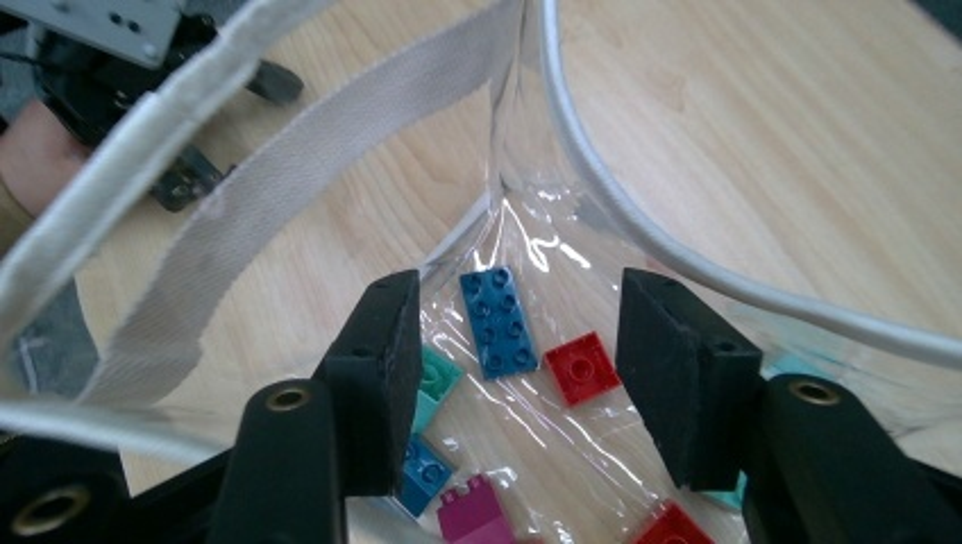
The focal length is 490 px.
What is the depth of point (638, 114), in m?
0.33
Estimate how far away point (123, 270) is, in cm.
32.9
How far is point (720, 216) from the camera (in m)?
0.30
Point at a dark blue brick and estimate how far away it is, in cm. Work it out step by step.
Position in the image: (493, 304)
Opposite edges: (486, 272), (511, 373)
Size in the image = sqrt((511 - 486)**2 + (373 - 272)**2) = 104 px
Actual size ~ 6.0 cm
Distance = focal length * actual size / size in the image = 490 * 6.0 / 104 = 28.3 cm
